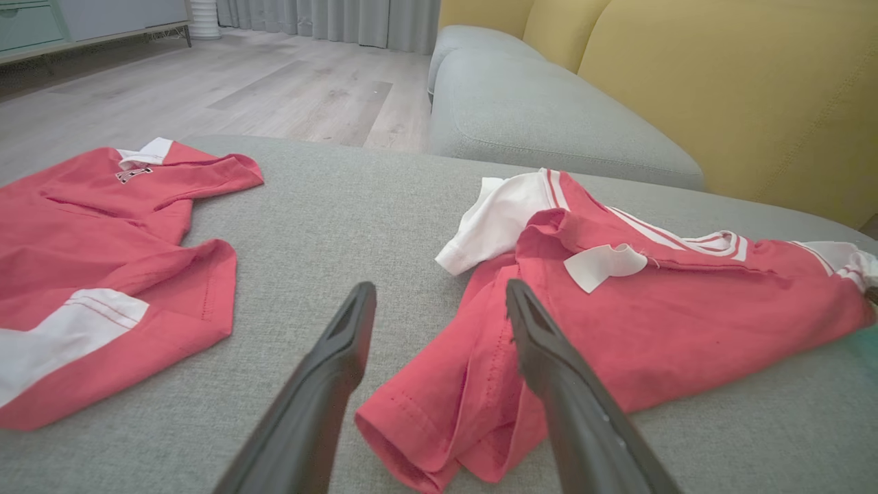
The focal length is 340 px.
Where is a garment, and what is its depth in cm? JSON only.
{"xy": [724, 302], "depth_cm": 22.4}
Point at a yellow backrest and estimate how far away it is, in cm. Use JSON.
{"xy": [745, 74], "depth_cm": 66.2}
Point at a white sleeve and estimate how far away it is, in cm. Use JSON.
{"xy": [516, 196], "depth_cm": 24.9}
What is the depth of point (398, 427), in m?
0.14
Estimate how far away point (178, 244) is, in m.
0.23
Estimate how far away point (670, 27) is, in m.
0.91
